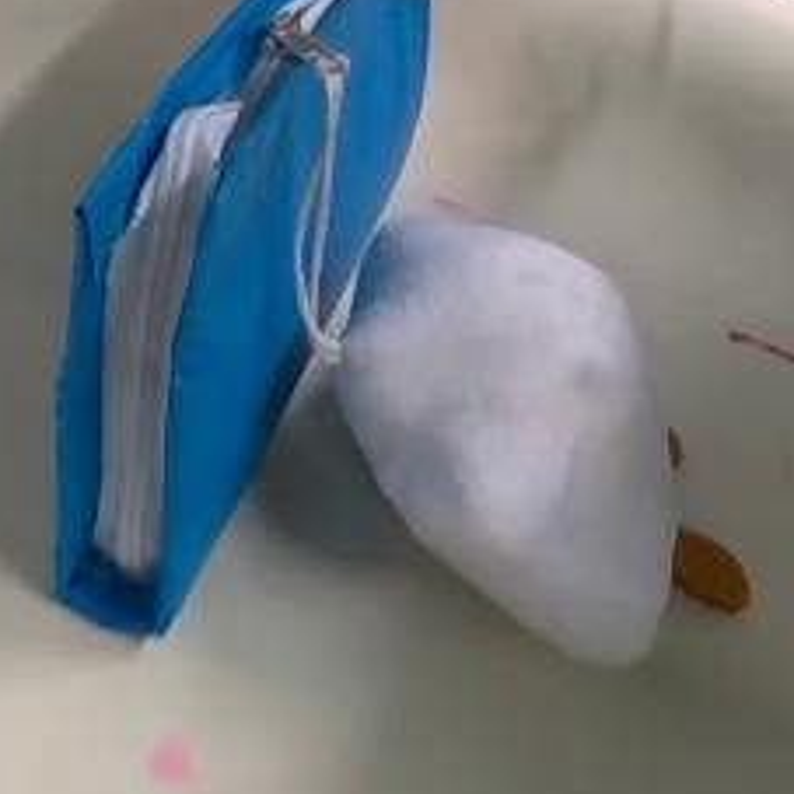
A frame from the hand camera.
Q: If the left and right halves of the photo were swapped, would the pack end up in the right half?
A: yes
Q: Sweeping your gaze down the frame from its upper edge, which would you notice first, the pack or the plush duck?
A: the pack
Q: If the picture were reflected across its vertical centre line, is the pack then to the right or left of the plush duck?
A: right
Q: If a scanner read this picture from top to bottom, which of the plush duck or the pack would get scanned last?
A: the plush duck
